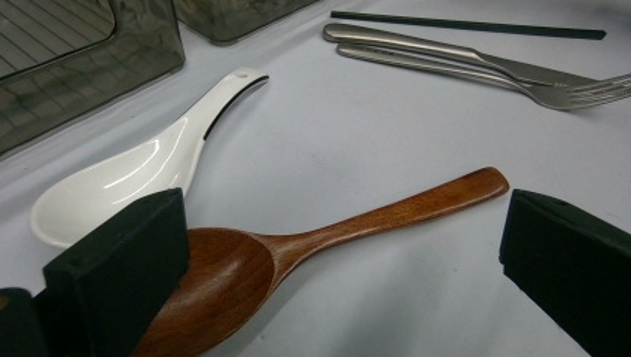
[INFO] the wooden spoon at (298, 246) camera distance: 0.122 m
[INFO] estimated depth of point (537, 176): 0.173 m
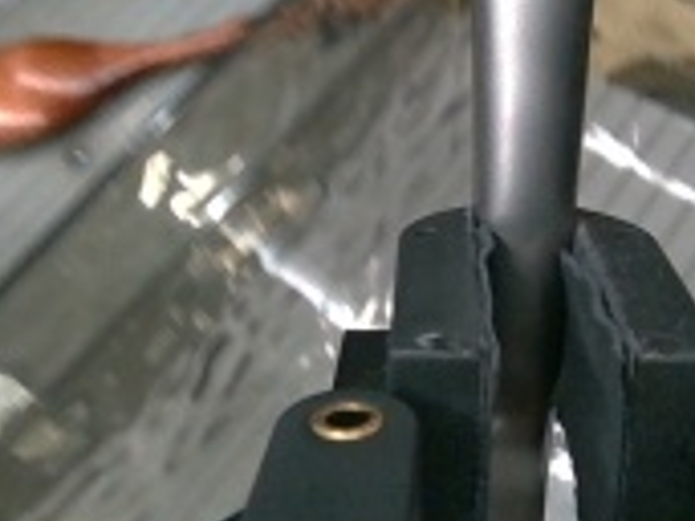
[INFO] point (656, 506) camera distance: 0.072 m
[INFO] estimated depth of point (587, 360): 0.081 m
